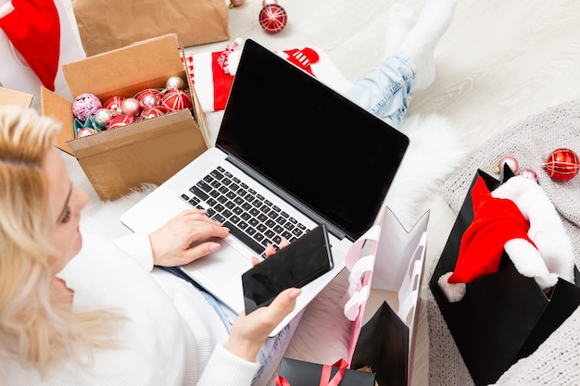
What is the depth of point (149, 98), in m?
1.218
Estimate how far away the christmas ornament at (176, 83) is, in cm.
122.3
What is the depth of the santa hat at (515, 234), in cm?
84.3
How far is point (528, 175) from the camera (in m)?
1.135
